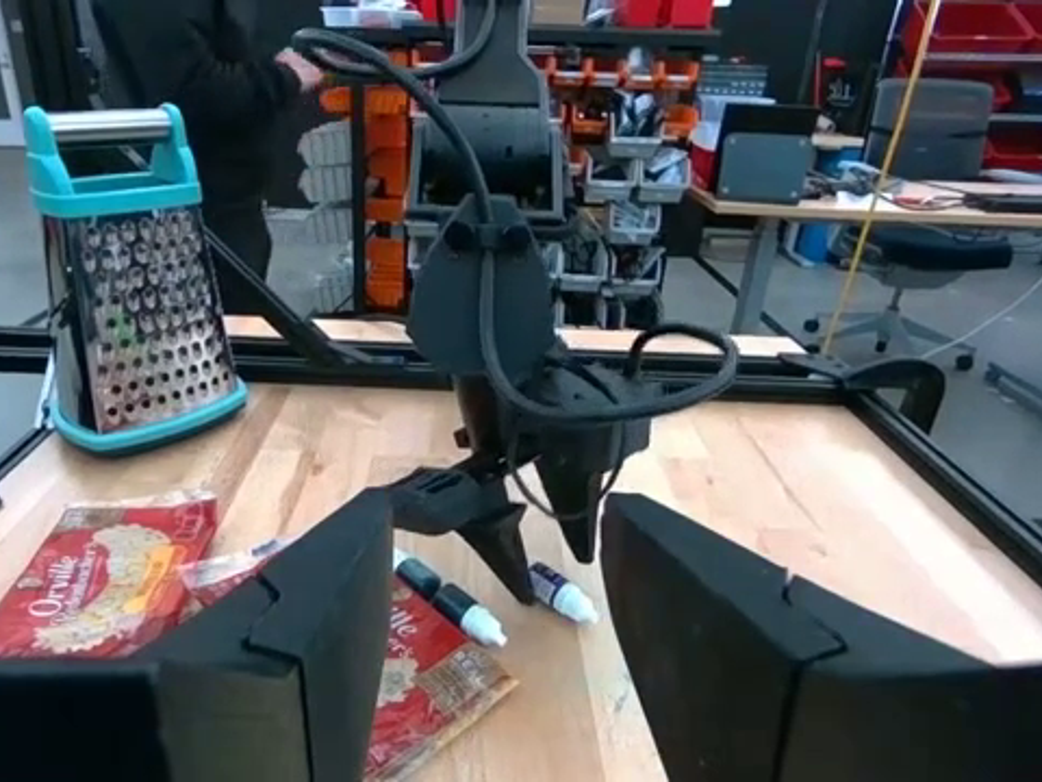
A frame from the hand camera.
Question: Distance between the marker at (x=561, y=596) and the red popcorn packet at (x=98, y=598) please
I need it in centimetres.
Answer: I'd say 27.0cm.

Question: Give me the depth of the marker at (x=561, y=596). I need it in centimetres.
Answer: 41.7cm.

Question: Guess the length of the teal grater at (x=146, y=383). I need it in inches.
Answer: Somewhere around 10.1in.

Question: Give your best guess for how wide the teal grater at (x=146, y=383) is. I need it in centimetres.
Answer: 12.3cm

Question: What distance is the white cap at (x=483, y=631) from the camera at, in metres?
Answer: Roughly 0.385m from the viewpoint.

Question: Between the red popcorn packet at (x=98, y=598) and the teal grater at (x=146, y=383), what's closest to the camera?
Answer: The red popcorn packet, it seems.

